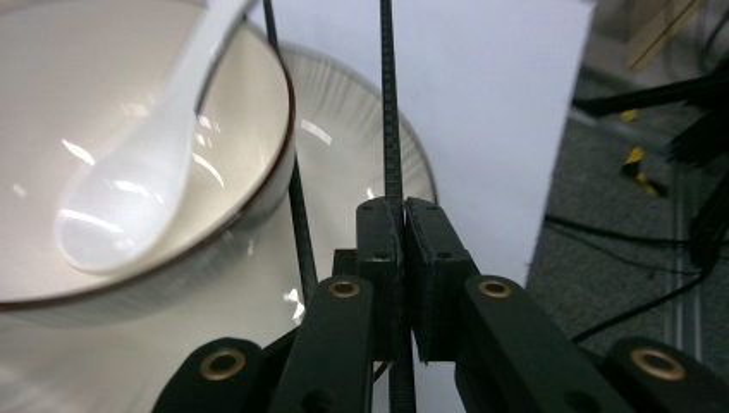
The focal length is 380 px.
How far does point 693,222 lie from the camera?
97.8 centimetres

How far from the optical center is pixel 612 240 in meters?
0.95

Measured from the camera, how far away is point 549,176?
200mm

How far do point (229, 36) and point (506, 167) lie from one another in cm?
14.6

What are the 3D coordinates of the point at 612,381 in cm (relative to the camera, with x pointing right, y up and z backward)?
(3.8, -2.7, -5.7)

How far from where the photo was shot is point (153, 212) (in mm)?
133

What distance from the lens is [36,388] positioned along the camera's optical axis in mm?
115

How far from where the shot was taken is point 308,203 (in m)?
0.17

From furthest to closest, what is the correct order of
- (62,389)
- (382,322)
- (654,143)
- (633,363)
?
(654,143)
(62,389)
(382,322)
(633,363)

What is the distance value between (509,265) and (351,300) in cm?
12.2

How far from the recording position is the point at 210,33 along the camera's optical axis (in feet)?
0.40

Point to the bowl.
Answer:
(257, 129)

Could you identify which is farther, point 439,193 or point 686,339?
point 686,339

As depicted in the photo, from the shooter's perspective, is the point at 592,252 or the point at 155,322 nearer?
the point at 155,322

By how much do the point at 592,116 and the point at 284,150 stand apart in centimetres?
133.8

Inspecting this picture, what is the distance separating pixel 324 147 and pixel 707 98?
1375mm

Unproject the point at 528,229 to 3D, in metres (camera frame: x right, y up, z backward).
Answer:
(0.080, -0.011, -0.180)

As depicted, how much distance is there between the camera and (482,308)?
65 millimetres
